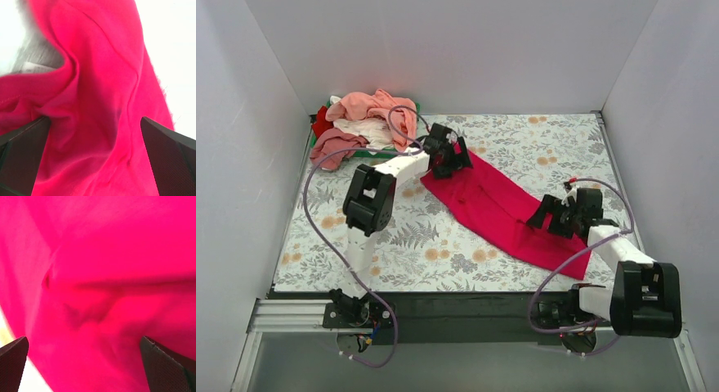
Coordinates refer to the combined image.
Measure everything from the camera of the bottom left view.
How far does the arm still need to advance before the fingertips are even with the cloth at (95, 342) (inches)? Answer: 0.5in.
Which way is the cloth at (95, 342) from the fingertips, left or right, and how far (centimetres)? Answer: Right 1.0cm.
